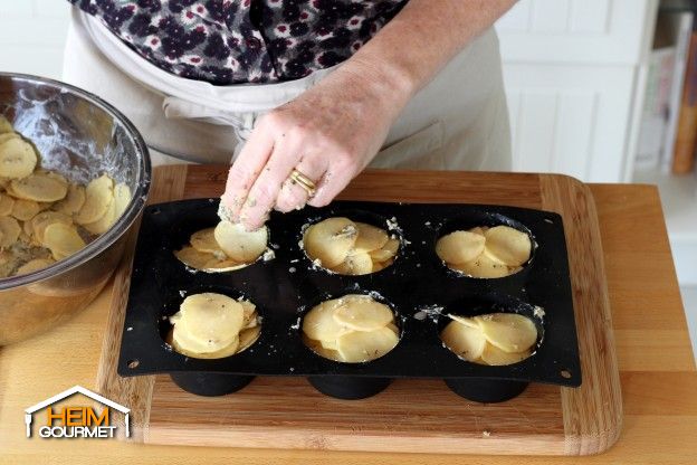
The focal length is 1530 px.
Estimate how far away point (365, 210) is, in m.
1.126
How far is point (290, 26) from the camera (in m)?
1.120
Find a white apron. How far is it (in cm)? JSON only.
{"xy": [234, 108], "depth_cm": 116.9}
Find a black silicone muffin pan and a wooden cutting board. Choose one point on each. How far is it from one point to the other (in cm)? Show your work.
Black silicone muffin pan: pixel (390, 286), depth: about 106.1 cm
Wooden cutting board: pixel (404, 398), depth: about 102.6 cm
Offset across the image: about 7.4 cm
Depth offset = 106.1 - 102.6 = 3.5 cm
Distance = sqrt(offset across the image^2 + depth offset^2) = sqrt(7.4^2 + 3.5^2) = 8.2 cm
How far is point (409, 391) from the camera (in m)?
1.030
